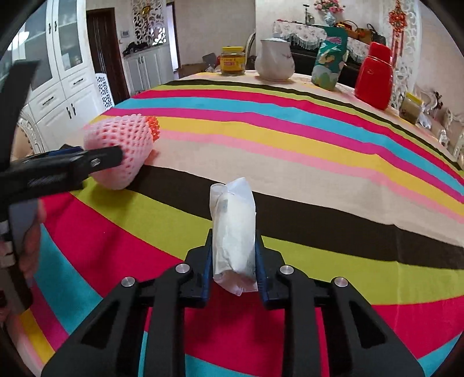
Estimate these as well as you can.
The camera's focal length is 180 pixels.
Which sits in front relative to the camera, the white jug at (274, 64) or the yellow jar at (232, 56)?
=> The white jug
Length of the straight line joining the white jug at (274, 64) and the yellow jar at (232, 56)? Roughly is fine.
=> ~16 cm
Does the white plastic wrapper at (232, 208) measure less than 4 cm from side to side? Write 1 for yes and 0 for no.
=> 1
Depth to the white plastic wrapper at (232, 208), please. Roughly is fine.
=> ~10 cm
